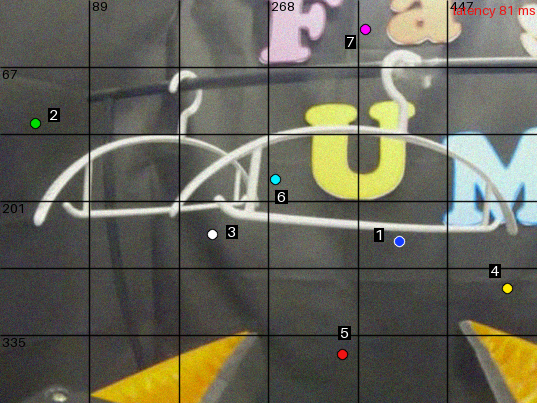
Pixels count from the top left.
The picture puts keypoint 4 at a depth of 87.9 centimeters.
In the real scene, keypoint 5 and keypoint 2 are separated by 108.9 centimeters, point to point.
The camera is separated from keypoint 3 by 116.6 centimeters.
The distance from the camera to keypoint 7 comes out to 110.0 centimeters.
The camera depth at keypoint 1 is 98.7 centimeters.
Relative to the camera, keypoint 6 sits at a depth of 113.7 centimeters.
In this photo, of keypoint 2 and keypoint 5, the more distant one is keypoint 5.
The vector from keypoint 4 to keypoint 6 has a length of 74.5 centimeters.
